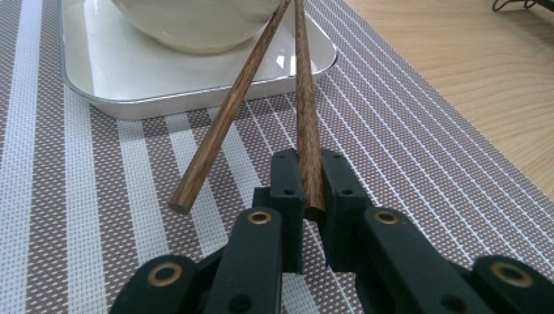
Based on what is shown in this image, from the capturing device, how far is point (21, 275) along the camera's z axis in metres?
0.098

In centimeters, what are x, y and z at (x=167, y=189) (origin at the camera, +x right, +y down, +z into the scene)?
(-4.9, 1.4, 12.8)

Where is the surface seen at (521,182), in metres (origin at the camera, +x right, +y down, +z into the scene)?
(0.148, 0.015, 0.170)

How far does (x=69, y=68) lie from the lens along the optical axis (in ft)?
0.453

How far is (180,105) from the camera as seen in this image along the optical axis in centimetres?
14.6

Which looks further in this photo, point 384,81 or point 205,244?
point 384,81

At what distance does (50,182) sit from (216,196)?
2.76 inches

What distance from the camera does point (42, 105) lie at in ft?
0.470

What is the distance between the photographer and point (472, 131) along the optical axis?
191 millimetres

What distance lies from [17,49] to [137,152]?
10.7 cm

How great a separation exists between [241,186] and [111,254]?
5.8 centimetres

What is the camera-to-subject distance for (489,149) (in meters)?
0.183

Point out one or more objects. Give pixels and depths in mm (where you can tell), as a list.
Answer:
- glossy white tray (162, 92)
- woven striped mat (404, 162): 163 mm

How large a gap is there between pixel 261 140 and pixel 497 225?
13.2cm

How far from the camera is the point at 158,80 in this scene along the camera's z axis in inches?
6.49

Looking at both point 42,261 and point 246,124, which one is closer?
point 42,261

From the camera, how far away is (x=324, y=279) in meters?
0.117

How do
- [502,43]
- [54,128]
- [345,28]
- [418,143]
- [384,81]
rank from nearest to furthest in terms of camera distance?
[54,128] < [418,143] < [384,81] < [345,28] < [502,43]
